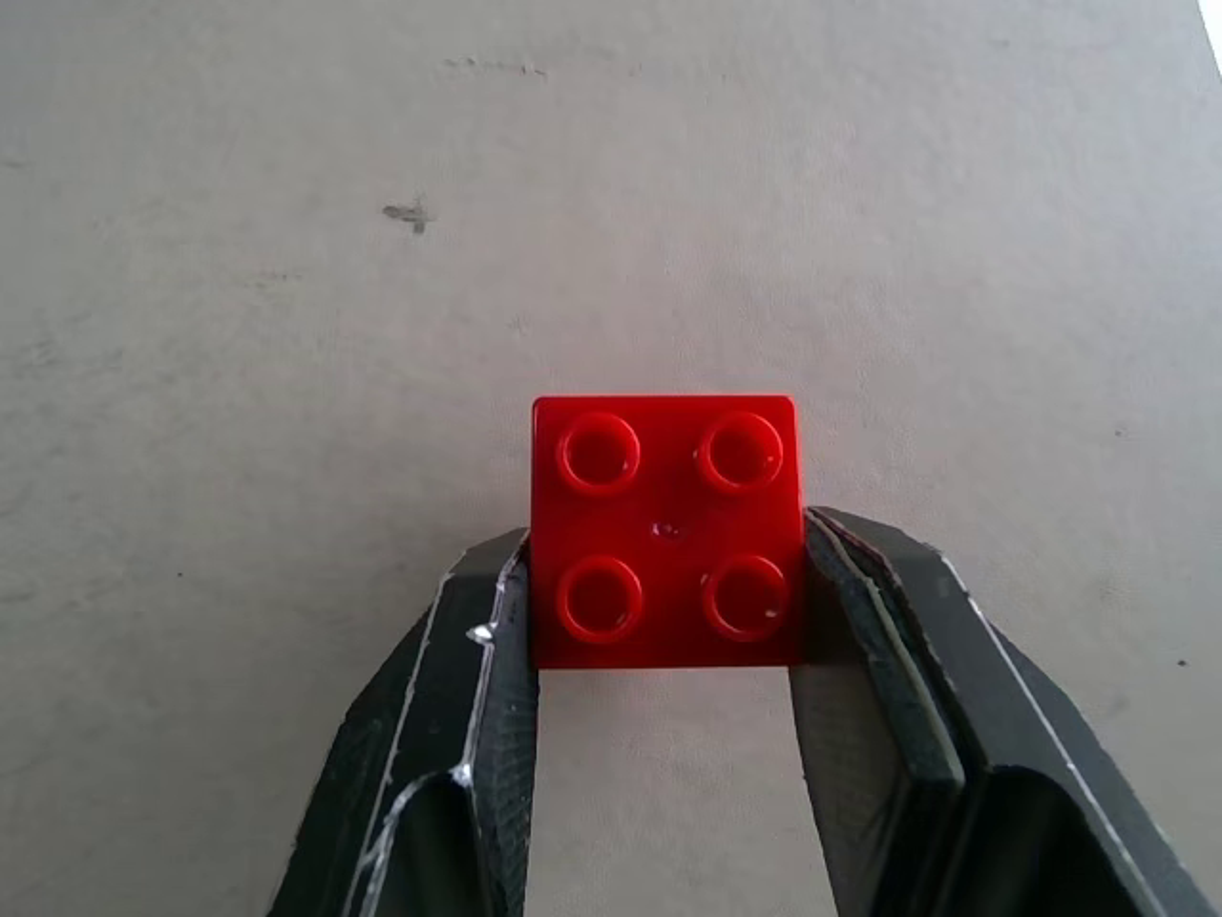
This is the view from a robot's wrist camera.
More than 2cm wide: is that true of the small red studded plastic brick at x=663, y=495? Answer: Yes.
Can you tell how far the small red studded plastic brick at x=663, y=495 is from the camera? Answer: Around 8.6cm.
